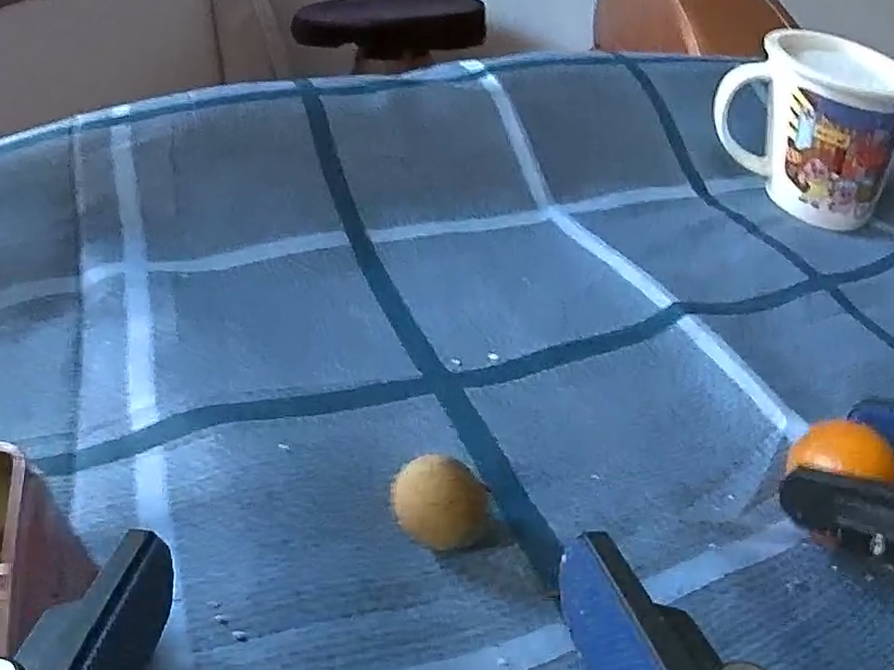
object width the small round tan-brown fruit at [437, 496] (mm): 23
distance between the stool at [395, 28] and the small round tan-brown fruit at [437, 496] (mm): 1950
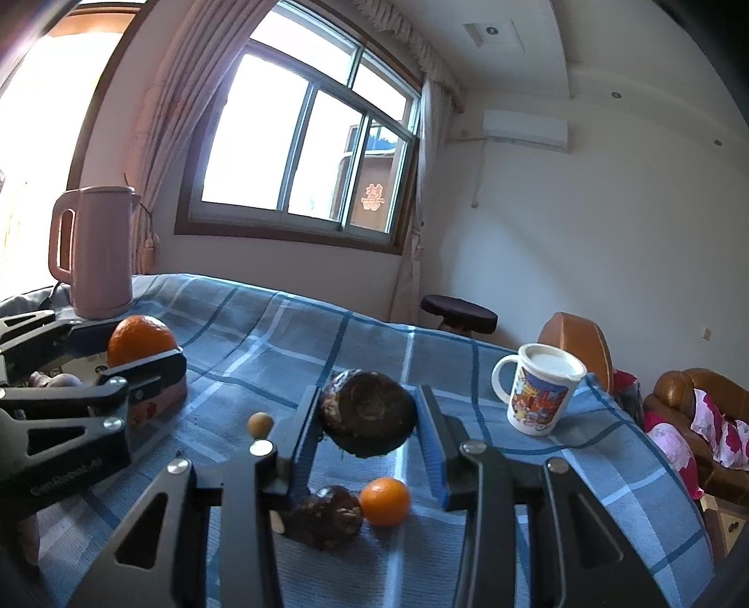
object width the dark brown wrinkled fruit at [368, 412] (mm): 37
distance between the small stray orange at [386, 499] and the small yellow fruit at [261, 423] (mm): 122
